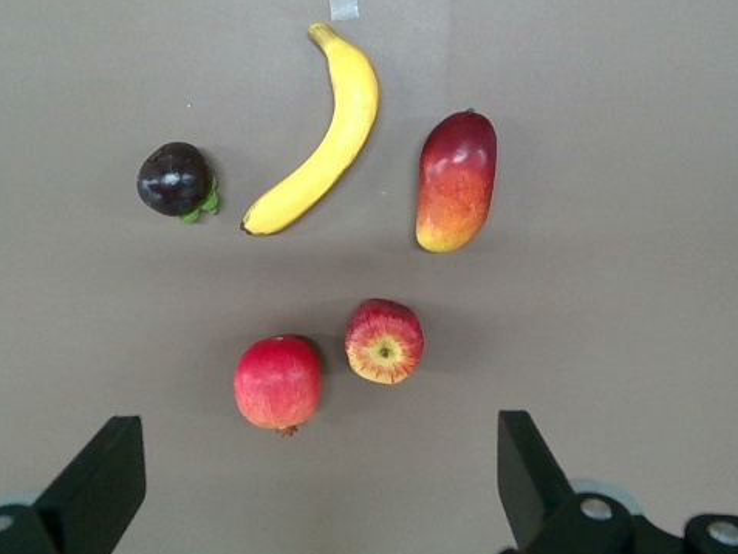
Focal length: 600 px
How far does the hand have to reach forward to get level with the red apple at pixel <382, 341>, in inches? Use a full sentence.
=> The approach depth from the fingertips to the red apple at pixel <382, 341> is about 12.8 in.
pointing line of jaws within 2 in of the red apple at pixel <382, 341>
=> no
How much should the claw move across and up or down to aim at the dark purple fruit, in inches? Use a full sentence.
=> To face the dark purple fruit head-on, the hand should translate 5.6 in to the left and 1.9 in up.
Would you need to slide right to line up with the banana?
=> no
Give me the range from the camera to the banana. Report lengths in inches. Use a full sentence.
=> Relative to the camera, the banana sits at a depth of 20.0 in.
From the tips of the fingers, how far forward along the approach axis is the dark purple fruit, in inches? Use a full sentence.
=> Depth-wise, along the approach, the dark purple fruit lies in front of the fingers by 13.0 in.
